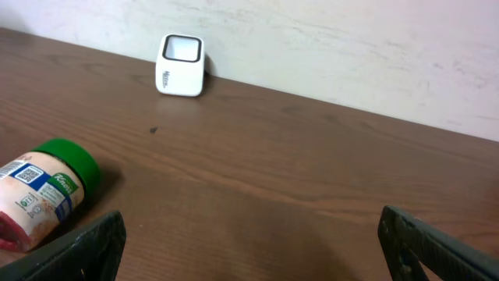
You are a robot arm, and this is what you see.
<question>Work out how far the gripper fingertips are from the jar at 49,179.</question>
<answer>Around 20.2 centimetres.</answer>
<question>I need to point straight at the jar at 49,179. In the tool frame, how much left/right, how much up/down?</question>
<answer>Left by 16.6 centimetres, down by 4.6 centimetres.</answer>
